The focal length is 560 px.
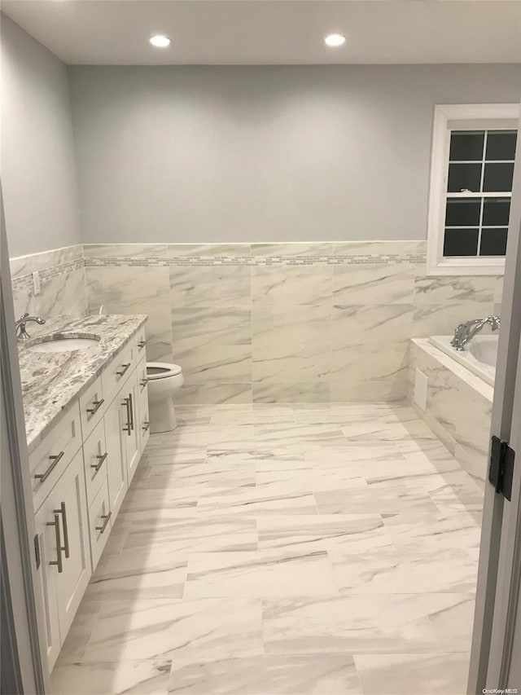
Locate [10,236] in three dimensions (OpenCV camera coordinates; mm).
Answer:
(-1328, -588, 2949)

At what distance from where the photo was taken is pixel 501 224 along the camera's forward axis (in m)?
4.36

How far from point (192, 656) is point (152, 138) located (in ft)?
11.2

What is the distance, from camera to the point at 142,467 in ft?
11.2

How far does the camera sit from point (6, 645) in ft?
2.76

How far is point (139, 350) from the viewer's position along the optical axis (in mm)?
3312

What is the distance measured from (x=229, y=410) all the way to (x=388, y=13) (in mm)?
2858

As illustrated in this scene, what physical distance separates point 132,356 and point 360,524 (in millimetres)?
1489

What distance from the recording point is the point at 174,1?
284 centimetres

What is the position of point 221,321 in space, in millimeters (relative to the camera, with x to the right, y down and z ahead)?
(-309, -204, 4355)

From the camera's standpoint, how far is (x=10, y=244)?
296 centimetres

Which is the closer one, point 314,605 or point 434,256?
point 314,605

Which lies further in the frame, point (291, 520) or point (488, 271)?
point (488, 271)

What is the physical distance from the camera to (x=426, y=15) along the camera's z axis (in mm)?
3055

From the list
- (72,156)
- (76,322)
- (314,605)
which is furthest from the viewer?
(72,156)

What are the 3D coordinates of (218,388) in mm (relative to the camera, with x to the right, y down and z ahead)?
(-338, 328, 4477)

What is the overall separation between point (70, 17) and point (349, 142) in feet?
6.65

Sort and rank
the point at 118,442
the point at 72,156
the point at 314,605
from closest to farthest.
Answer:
the point at 314,605 → the point at 118,442 → the point at 72,156

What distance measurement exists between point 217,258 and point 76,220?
3.52 ft

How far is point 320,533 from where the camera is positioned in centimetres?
267

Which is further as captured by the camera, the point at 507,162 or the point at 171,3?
the point at 507,162

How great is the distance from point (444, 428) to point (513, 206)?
288 cm

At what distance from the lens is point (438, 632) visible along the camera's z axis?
6.63ft
